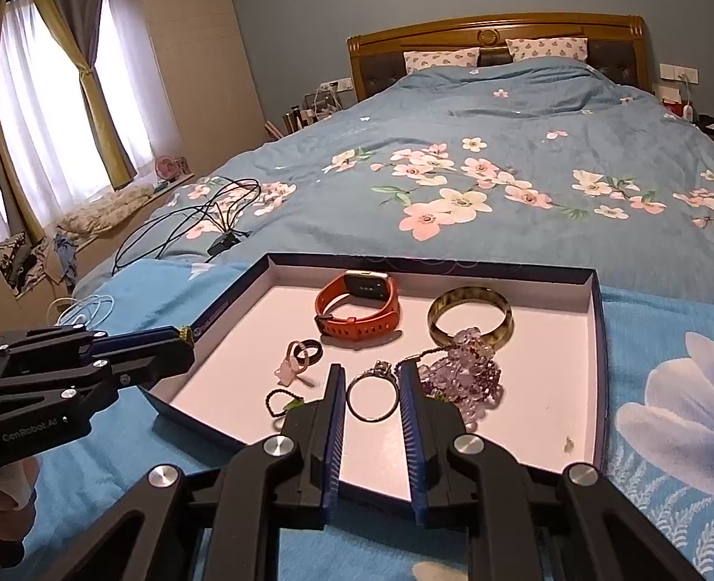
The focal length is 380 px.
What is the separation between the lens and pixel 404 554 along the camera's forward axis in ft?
0.485

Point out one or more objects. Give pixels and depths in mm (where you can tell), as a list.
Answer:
- small green-stoned ring (283, 403)
- bed (522, 152): 790 mm
- purple beads (463, 374): 220 mm
- silver ring (371, 398)

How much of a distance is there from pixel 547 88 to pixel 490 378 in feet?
5.342

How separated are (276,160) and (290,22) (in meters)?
1.789

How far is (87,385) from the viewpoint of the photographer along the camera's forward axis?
12.8cm

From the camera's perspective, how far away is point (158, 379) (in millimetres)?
163

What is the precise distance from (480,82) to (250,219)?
4.436ft

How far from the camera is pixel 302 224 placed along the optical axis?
61.4 centimetres

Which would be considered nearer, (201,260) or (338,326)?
(338,326)

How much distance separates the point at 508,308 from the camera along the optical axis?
25.3 cm

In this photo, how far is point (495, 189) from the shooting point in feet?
1.959

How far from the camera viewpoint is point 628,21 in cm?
120.2

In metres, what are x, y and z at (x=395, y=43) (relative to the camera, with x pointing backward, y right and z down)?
(-1.919, 0.222, -1.490)

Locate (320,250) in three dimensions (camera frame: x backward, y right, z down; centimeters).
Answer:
(-56.2, -5.5, -6.0)

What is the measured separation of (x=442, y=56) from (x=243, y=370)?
2051 millimetres

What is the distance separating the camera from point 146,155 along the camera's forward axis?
235.7 centimetres

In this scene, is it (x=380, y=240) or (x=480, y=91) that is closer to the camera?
(x=380, y=240)

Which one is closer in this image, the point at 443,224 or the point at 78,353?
the point at 78,353
